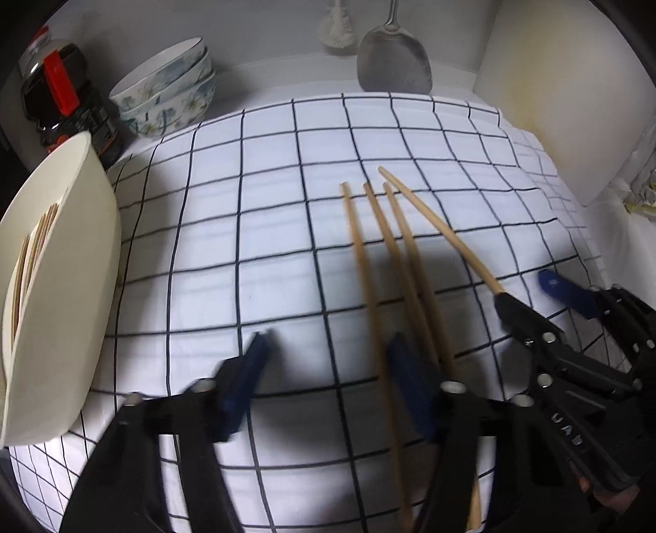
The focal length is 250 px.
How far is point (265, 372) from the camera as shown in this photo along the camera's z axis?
12.0 cm

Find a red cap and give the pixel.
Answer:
(61, 94)

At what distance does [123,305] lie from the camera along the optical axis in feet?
0.432

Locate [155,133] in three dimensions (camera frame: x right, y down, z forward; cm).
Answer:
(-18.1, -14.8, 18.7)

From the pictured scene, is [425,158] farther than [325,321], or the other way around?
[425,158]

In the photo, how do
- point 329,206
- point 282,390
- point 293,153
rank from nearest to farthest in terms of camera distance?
point 282,390
point 329,206
point 293,153

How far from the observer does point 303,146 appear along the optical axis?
7.45 inches

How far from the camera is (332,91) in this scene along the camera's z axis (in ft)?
0.852

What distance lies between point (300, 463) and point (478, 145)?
0.302m

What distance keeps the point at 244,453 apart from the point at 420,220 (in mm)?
177

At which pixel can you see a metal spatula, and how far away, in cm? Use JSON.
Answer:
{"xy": [393, 61], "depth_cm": 19.3}

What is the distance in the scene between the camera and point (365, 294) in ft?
0.453

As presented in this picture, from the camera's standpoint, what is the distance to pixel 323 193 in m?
0.170

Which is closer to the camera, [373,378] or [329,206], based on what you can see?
[373,378]

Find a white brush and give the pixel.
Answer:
(336,29)

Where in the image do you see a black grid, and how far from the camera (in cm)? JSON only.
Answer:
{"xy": [267, 229], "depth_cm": 15.8}

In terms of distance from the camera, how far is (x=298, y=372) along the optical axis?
4.73 inches

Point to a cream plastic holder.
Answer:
(69,287)

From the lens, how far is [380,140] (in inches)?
7.71

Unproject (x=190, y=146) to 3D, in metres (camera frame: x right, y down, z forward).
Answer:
(-0.127, -0.117, 0.184)

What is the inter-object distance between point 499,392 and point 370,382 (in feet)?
0.269

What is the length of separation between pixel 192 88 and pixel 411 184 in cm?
22.7
